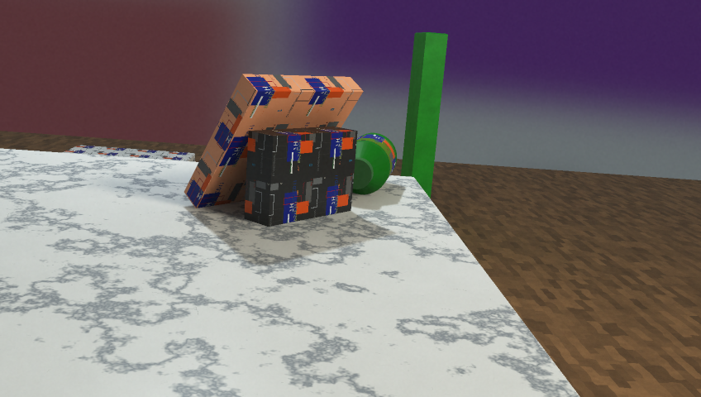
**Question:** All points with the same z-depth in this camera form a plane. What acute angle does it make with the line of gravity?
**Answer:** 12 degrees.

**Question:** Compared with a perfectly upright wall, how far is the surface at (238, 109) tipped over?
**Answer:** 0 degrees.

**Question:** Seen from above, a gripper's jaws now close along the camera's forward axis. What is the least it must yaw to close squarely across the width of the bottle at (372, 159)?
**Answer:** 81 degrees.

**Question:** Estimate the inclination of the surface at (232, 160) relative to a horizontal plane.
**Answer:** 57 degrees.

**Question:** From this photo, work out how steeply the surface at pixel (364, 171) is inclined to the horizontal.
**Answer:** 90 degrees.

